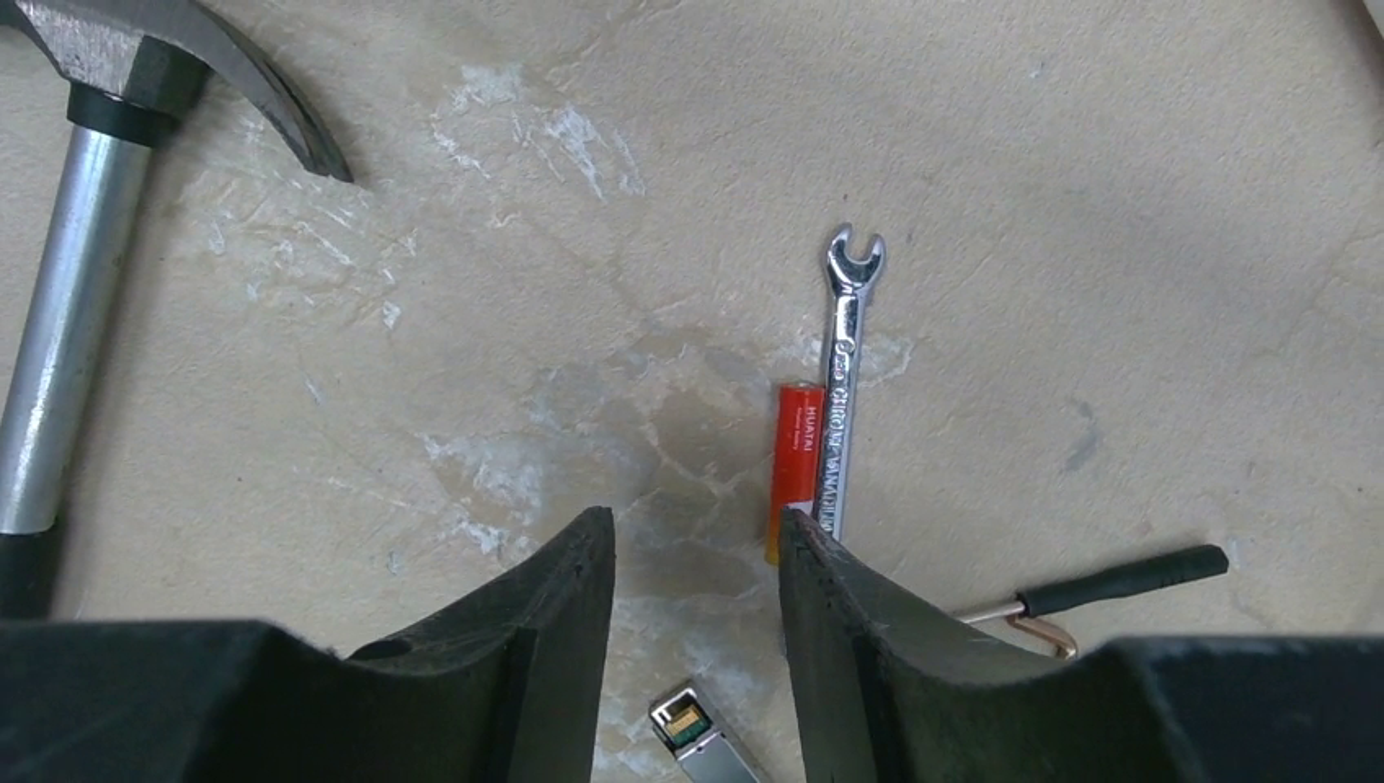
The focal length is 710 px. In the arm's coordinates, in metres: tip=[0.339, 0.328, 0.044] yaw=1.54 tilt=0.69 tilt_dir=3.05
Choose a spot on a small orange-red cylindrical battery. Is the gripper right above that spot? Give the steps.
Small orange-red cylindrical battery: at (800, 395)
Spot straight below the gripper: (691, 497)
Gap right in the image ≈ 0.025 m
Gap up in the image ≈ 0.026 m
Image right, in the arm's axes = (cos(yaw), sin(yaw)) = (cos(1.54), sin(1.54)) = (0.031, 1.000)
Image up, in the arm's axes = (-sin(yaw), cos(yaw)) = (-1.000, 0.031)
Move = gap right * image right + gap up * image up = 0.025 * (0.031, 1.000) + 0.026 * (-1.000, 0.031) = (-0.025, 0.026) m
Goal = tip + move = (0.339, 0.328) + (-0.025, 0.026) = (0.314, 0.354) m
Distance to move = sqrt((-0.025)^2 + 0.026^2) = 0.036 m
Lined up (within 0.02 m)? 0.036 >= 0.02, so no
